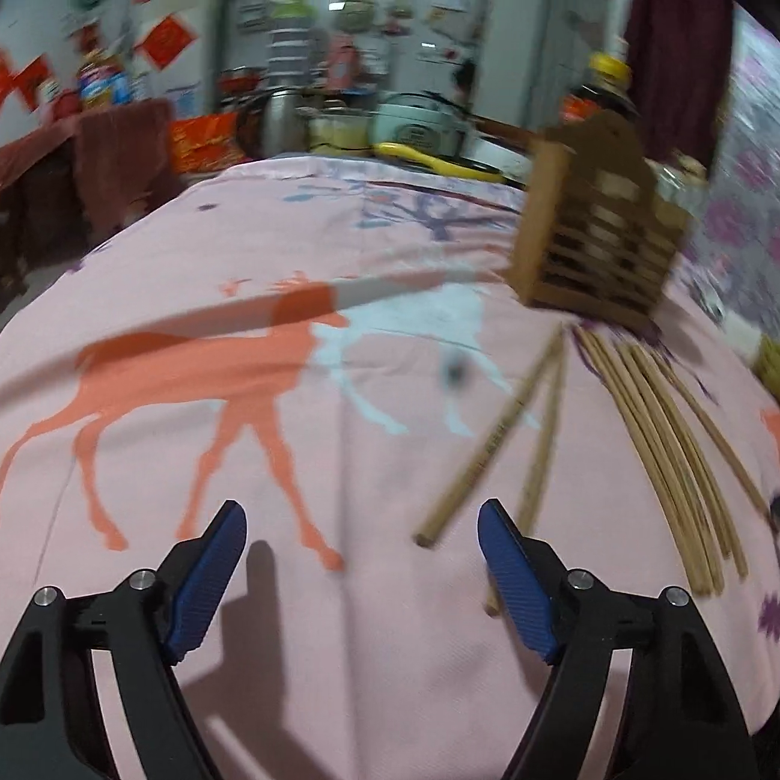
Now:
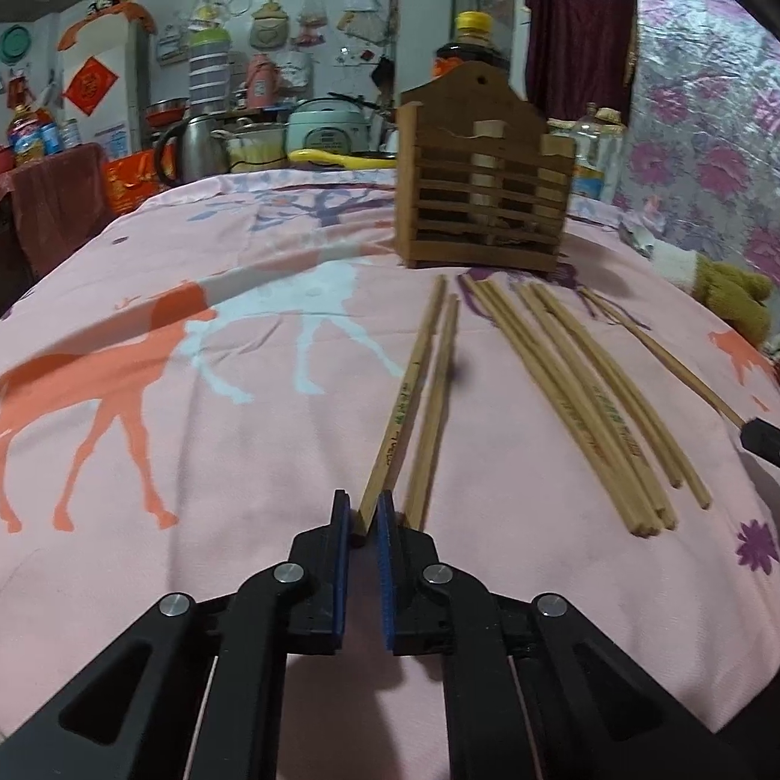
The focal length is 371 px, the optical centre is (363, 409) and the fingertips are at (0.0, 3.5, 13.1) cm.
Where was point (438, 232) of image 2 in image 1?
[561, 278]
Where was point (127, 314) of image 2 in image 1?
[245, 302]
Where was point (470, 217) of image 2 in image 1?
[588, 269]
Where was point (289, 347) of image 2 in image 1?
[431, 377]
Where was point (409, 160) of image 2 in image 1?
[546, 201]
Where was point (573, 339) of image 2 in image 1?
[662, 408]
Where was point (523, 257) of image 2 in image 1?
[623, 314]
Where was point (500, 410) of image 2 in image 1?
[612, 475]
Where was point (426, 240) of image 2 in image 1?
[549, 284]
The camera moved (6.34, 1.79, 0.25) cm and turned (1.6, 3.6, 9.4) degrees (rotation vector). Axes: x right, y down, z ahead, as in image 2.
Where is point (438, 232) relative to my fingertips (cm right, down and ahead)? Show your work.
In image 1: (561, 278)
Lens distortion: too large to triangulate
Depth by eye: about 27.0 cm
Right of the camera: about 6.1 cm
Down from the camera: about -14.3 cm
Offset = (right, down, depth) - fingertips = (6.1, -14.3, 27.0) - (0.0, 3.5, 13.1) = (6.1, -17.8, 13.9) cm
Between the fingers? no
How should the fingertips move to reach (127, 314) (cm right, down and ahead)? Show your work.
In image 1: (245, 302)
Lens distortion: too large to triangulate
Depth by eye: about 20.2 cm
Right of the camera: about -15.6 cm
Down from the camera: about -6.3 cm
Offset = (right, down, depth) - fingertips = (-15.6, -6.3, 20.2) - (0.0, 3.5, 13.1) = (-15.6, -9.8, 7.1) cm
Between the fingers? no
